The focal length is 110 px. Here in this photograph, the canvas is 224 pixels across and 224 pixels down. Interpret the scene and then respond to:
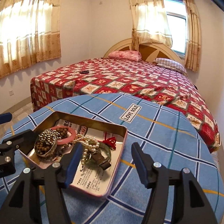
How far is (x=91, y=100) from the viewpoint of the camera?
37.9 cm

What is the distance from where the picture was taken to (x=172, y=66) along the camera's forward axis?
1489 millimetres

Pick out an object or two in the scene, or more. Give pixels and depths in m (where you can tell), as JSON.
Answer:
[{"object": "silver bangle", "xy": [45, 153]}, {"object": "ring", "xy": [89, 157]}, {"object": "pearls", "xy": [90, 139], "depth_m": 0.200}]

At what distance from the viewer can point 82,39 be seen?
6.964 ft

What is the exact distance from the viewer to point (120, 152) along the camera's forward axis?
0.162 m

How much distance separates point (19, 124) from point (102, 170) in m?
0.291

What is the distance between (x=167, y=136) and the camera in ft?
0.811

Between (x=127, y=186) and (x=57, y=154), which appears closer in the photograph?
(x=127, y=186)

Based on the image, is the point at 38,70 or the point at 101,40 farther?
the point at 101,40

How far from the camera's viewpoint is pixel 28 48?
1100 mm

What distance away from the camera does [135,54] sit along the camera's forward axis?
1780 mm

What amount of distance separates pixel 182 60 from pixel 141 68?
1.311 meters

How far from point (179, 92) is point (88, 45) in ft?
8.711

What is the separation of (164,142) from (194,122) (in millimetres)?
223

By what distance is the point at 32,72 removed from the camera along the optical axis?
1.424 metres

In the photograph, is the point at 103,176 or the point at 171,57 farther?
the point at 171,57

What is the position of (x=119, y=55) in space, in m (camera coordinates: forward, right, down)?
(1.773, 0.159, -1.051)

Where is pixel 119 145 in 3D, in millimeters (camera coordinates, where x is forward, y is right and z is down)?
(226, 16, 75)
